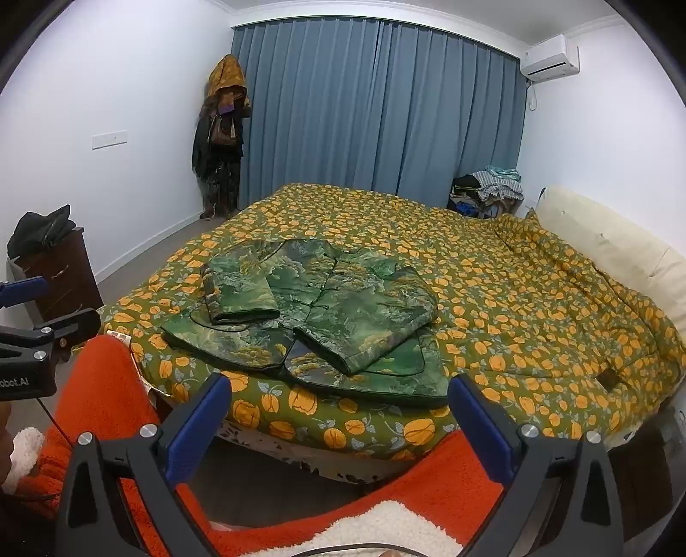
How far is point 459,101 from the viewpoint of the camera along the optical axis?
1.84 m

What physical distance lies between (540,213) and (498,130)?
126.2 cm

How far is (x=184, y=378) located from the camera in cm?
37.2

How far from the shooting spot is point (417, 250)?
1.05 meters

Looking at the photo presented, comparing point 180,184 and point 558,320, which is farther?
point 180,184

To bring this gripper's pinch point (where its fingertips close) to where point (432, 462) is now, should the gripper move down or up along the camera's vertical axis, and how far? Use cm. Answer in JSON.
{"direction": "down", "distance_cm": 18.5}

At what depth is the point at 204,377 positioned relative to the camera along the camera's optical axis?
0.38 metres

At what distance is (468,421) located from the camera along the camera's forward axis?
97 mm

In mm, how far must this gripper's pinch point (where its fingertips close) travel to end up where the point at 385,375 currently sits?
316

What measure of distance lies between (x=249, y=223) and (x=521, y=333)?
1.10 meters

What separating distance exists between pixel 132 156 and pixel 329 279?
1974mm

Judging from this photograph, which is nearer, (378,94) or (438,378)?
(438,378)

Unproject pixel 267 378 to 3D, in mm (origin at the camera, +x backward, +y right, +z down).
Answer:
(-403, -116, 136)

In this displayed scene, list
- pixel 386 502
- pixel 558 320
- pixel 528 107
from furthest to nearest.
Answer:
1. pixel 528 107
2. pixel 558 320
3. pixel 386 502

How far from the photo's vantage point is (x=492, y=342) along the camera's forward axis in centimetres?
58.7

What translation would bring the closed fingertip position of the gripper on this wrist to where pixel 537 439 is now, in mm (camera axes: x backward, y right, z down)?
(67, 68, 14)

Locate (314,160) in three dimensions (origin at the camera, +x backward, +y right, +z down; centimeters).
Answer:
(-244.7, -25.4, -137.4)

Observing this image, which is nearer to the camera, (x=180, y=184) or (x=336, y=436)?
(x=336, y=436)

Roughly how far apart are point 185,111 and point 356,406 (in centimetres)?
270.8

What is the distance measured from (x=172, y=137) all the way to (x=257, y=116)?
3.169 ft

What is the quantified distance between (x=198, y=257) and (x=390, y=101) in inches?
91.77

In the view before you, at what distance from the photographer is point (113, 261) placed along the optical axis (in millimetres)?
1470

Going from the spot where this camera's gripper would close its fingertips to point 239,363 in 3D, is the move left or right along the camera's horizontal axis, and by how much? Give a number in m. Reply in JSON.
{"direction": "left", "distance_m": 0.164}

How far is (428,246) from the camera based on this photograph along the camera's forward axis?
111.0 cm

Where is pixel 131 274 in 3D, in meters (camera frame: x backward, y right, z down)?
(-1.489, -1.524, -0.151)

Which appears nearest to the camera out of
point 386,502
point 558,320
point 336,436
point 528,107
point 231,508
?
point 386,502

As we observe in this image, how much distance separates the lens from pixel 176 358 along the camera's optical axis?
39.9cm
